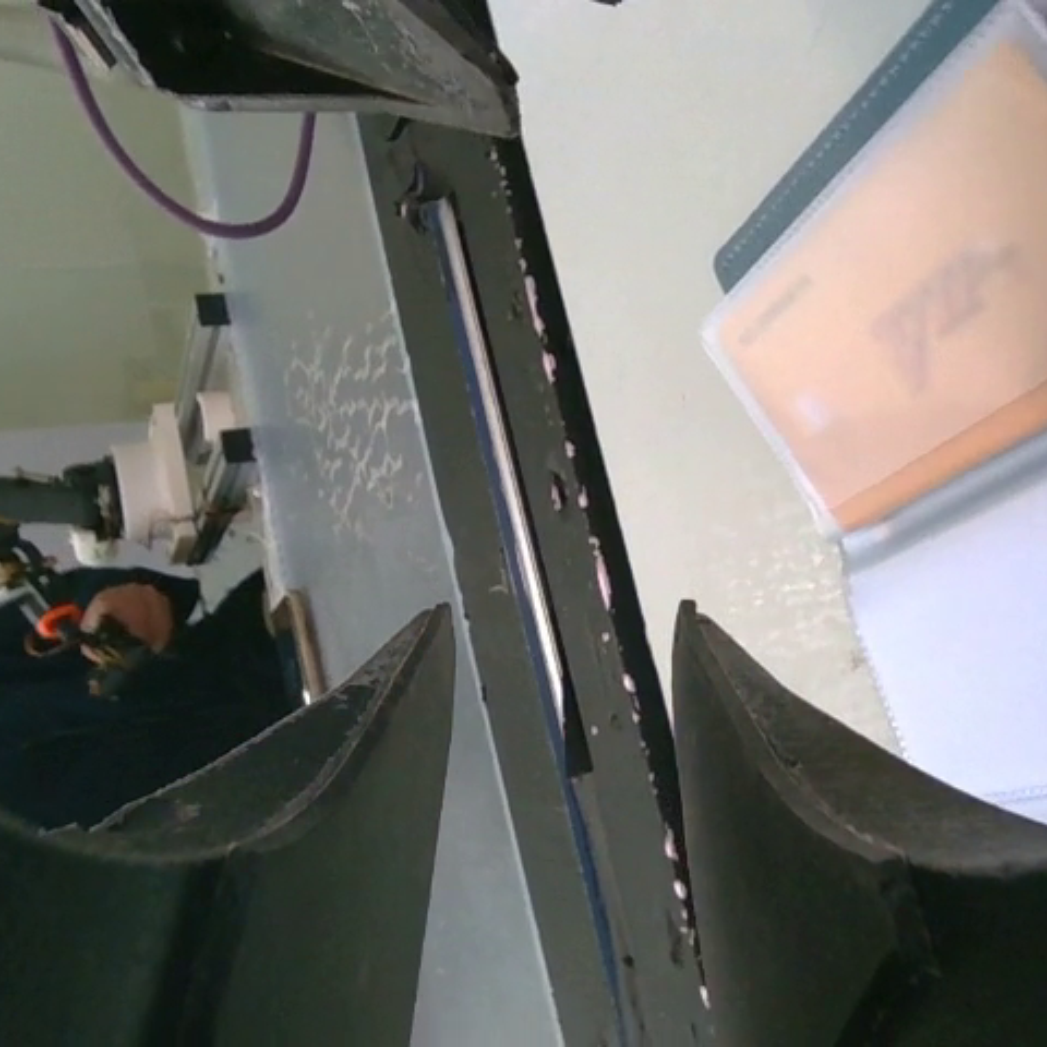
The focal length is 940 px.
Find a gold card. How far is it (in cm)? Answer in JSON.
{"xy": [982, 289], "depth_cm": 16.3}
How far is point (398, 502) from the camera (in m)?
0.476
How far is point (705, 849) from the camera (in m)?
0.111
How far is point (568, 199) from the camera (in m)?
0.303
